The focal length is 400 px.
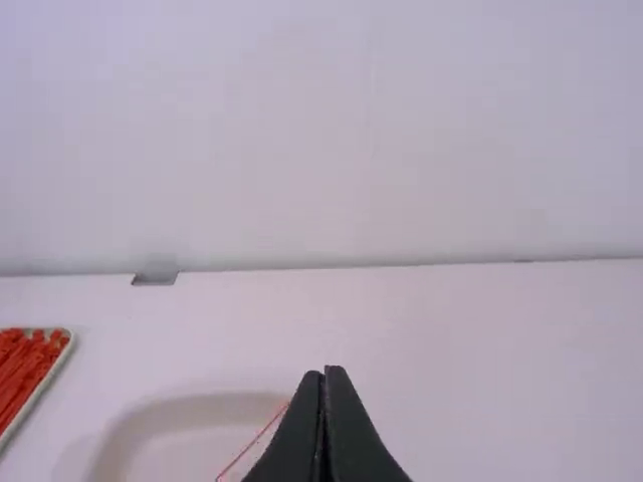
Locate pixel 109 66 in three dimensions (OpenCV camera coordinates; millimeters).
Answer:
(-264, -221, 481)

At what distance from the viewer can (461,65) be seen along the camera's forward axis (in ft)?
1.61

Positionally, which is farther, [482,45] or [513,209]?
[513,209]

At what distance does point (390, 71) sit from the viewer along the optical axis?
492 mm

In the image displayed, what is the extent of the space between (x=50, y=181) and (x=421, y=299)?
54.6 centimetres

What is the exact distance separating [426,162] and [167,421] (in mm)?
445

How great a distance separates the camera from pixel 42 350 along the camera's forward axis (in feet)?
1.49

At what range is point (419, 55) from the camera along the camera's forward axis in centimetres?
48.4

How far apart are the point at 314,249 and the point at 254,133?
0.20m

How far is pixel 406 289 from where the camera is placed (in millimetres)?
564

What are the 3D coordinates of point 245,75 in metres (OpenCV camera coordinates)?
(-0.097, -0.213, 0.491)

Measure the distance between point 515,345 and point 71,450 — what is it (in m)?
0.48

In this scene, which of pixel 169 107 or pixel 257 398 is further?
pixel 169 107

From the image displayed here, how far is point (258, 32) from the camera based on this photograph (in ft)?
1.54

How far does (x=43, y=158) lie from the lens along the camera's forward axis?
0.54 m

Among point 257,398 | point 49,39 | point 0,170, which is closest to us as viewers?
point 257,398

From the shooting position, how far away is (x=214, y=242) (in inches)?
23.85
